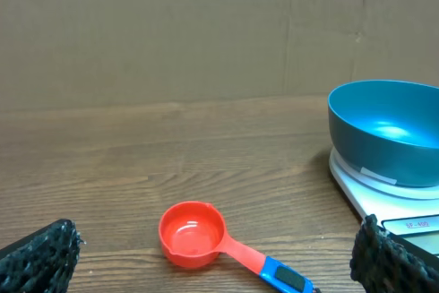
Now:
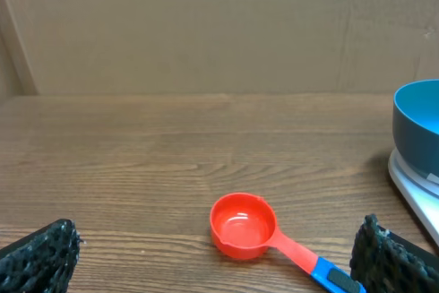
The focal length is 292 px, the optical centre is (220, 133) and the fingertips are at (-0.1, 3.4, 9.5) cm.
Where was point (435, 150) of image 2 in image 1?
[365, 146]
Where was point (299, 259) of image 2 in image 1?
[248, 261]
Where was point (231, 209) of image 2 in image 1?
[181, 218]
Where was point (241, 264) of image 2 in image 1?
[193, 272]
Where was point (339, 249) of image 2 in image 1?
[286, 247]
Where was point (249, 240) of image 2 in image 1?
[200, 248]
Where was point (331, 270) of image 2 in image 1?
[278, 268]
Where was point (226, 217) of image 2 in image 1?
[175, 227]
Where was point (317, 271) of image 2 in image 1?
[265, 270]
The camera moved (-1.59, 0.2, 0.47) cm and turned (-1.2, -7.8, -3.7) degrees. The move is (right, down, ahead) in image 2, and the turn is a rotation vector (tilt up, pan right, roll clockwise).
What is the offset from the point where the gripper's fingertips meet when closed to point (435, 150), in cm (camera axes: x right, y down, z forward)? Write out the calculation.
Same point in image 1: (365, 146)
Lens distortion: small, but there's too little parallax to triangulate reliably
Depth by eye ≈ 26.5 cm
Right of the camera ≈ 19.8 cm
Down from the camera ≈ 1.6 cm
Offset = (right, down, depth) - fingertips = (19.8, 1.6, 26.5) - (-0.1, 3.4, 9.5) = (19.9, -1.8, 17.0) cm
Between the fingers? no
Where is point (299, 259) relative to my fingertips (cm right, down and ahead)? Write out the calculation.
Same point in image 1: (248, 261)
Lens distortion: small
With the camera's turn undone = (248, 261) rotated by (1.2, 7.8, 3.7) degrees = (280, 259)
Parallax in x = 280 - 299 = -19 px
Pixels from centre = 280 - 220 = 60 px
Depth = (focal length * move right - pixels from centre * move ahead) / parallax = (292 * (-1.59) - 60 * 0.47) / (-19) = (-464.28 - 28.2) / (-19) = -492.48 / (-19) = 25.9 cm
Right of the camera = (x - centre x) * depth / focal length = (299 - 220) * 25.9 / 292 = 7.0 cm
Down from the camera = (y - centre y) * depth / focal length = (259 - 133) * 25.9 / 292 = 11.2 cm
Offset = (right, down, depth) - fingertips = (7.0, 11.2, 25.9) - (-0.1, 3.4, 9.5) = (7.1, 7.8, 16.4) cm
Between the fingers? no
